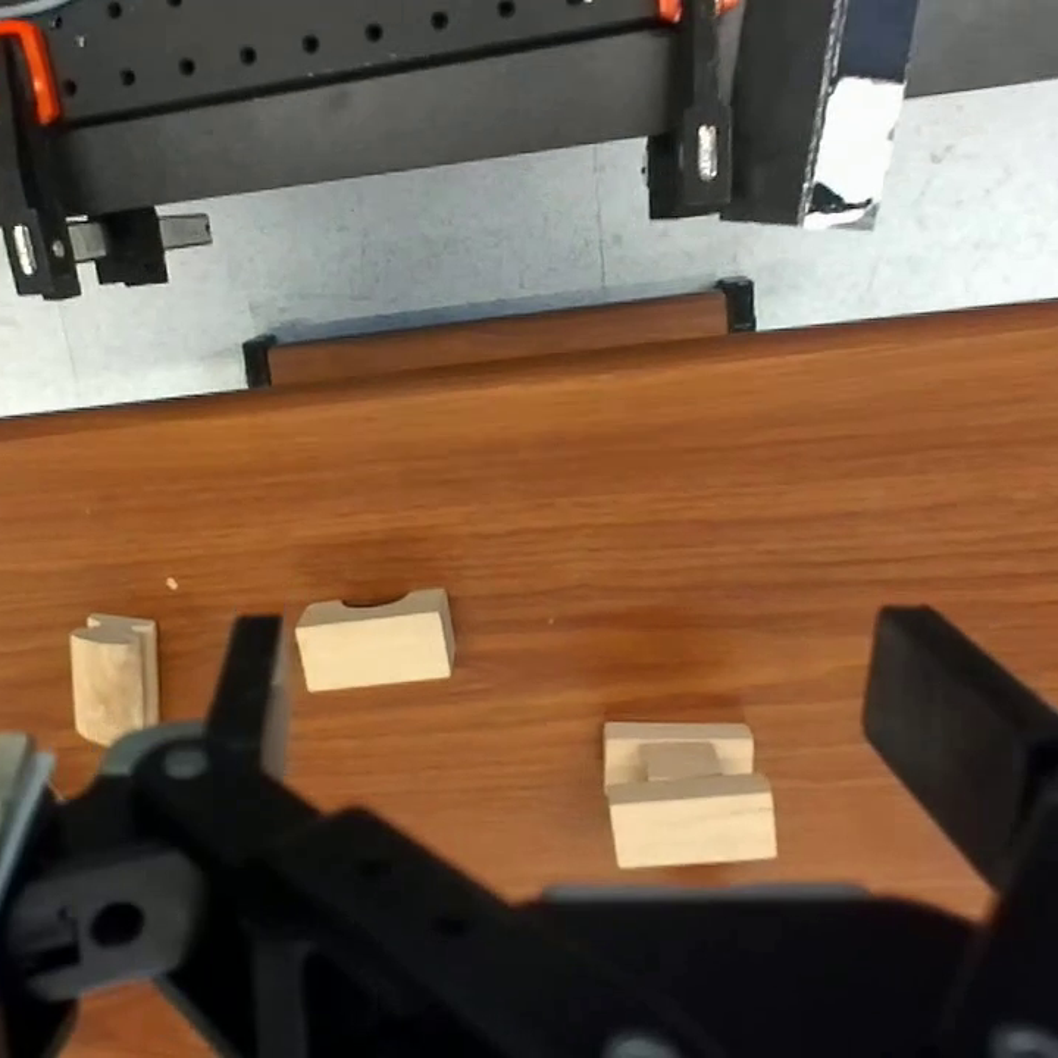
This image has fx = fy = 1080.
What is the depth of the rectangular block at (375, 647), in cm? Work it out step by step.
Actual size ~ 3.3 cm
Edges: (371, 607), (379, 684)
Apparent size = sqrt((379 - 371)**2 + (684 - 607)**2) = 77 px
Distance = focal length * actual size / apparent size = 1080 * 3.3 / 77 = 46.3 cm
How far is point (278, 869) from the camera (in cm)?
9.0
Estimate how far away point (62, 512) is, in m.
0.483
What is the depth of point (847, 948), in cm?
9.0
